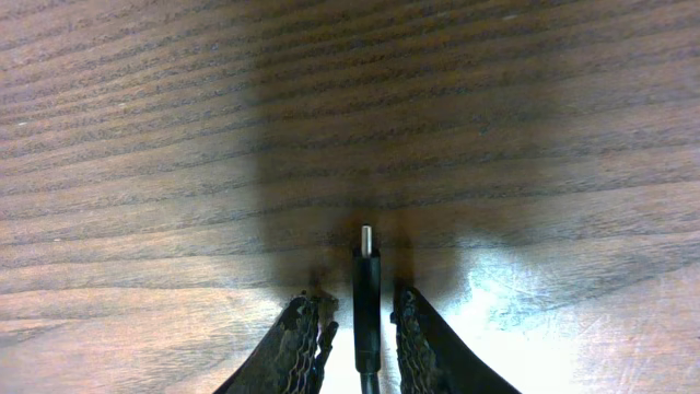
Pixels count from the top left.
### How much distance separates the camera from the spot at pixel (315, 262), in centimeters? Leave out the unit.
9.6

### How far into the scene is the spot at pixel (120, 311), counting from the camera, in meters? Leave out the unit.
0.111

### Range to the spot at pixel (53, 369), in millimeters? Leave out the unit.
124

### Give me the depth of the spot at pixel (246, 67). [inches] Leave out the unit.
3.2

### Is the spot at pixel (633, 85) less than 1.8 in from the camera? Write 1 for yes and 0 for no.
0

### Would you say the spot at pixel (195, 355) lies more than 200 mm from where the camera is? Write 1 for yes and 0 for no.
0

